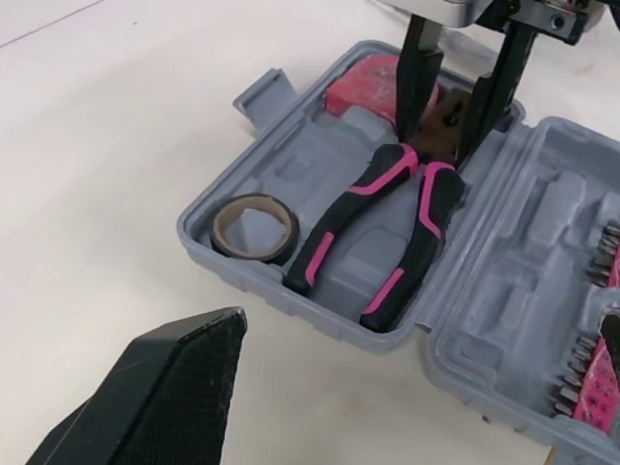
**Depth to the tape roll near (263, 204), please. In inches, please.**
10.4 inches

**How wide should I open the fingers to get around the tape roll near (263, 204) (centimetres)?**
4.2 centimetres

